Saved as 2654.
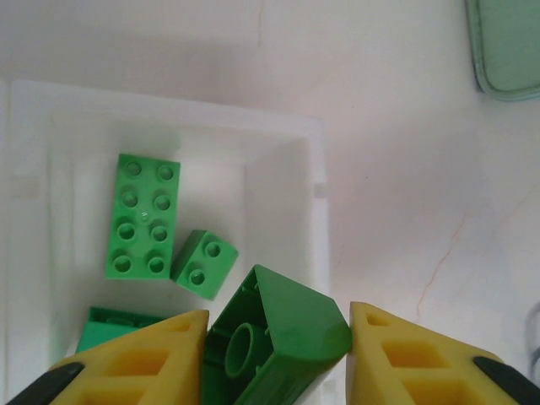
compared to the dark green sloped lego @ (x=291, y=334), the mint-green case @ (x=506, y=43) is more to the right in this shot.
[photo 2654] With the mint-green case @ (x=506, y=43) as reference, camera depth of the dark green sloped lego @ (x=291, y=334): closer.
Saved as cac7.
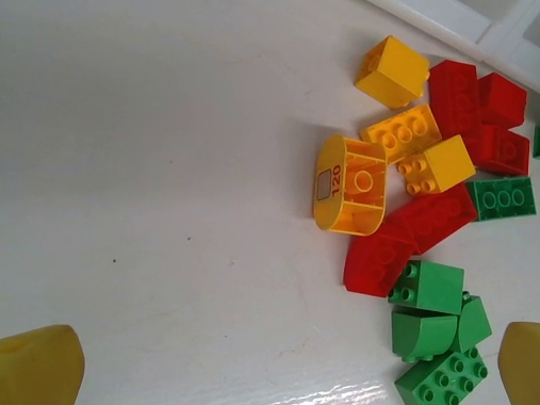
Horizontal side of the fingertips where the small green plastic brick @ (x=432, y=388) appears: right
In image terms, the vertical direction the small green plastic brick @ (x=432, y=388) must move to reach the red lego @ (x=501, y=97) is up.
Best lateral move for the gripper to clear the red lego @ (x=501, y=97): left.
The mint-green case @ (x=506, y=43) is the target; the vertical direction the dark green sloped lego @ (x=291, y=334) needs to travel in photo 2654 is up.
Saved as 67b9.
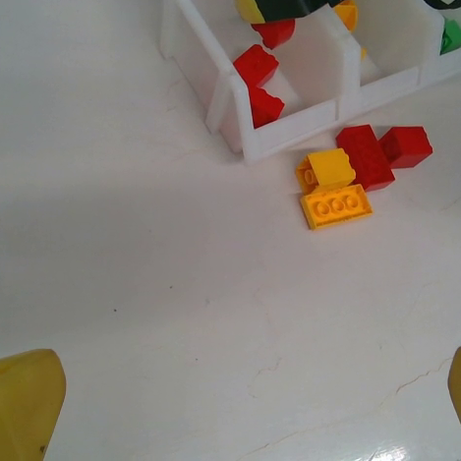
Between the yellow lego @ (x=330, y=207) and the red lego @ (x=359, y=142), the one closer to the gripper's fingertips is the yellow lego.
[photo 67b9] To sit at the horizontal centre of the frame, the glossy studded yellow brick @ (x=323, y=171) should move left.
